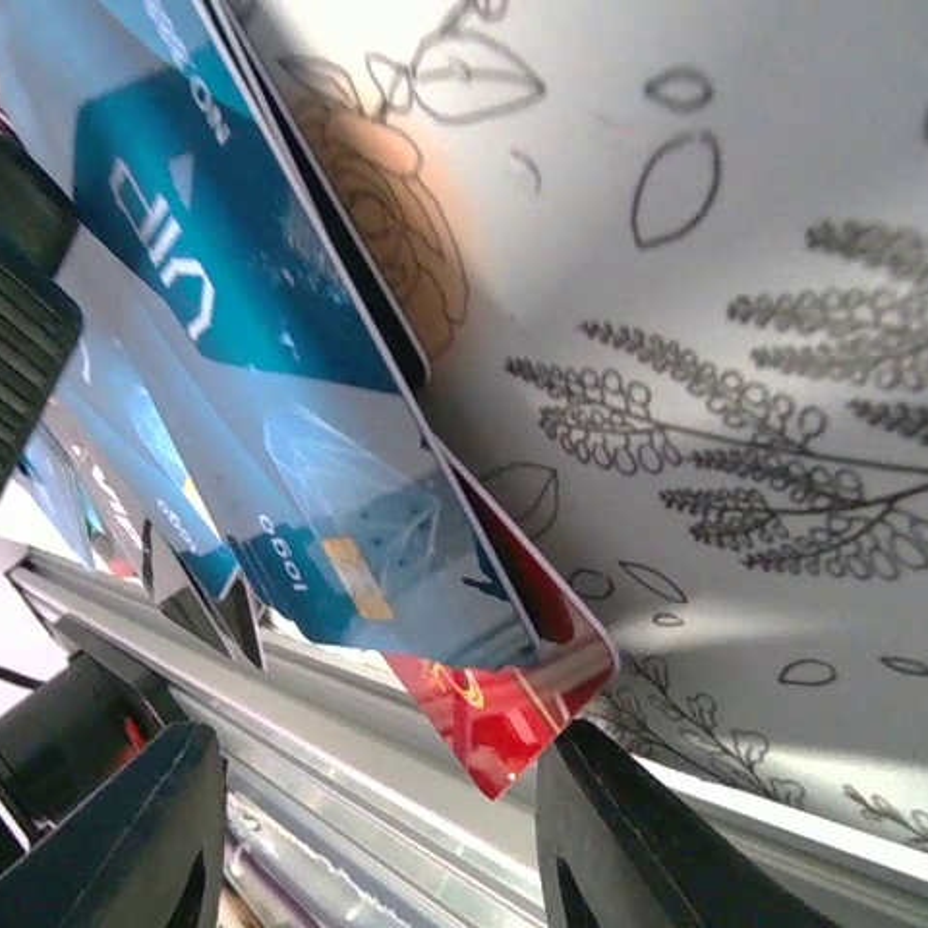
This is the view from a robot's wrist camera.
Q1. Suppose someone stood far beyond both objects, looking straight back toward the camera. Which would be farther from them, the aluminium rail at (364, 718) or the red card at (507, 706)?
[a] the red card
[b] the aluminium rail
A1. [a]

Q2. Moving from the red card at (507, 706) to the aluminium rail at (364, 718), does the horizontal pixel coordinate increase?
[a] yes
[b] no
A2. [b]

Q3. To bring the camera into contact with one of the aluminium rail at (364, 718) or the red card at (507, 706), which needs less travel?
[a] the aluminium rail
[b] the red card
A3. [b]

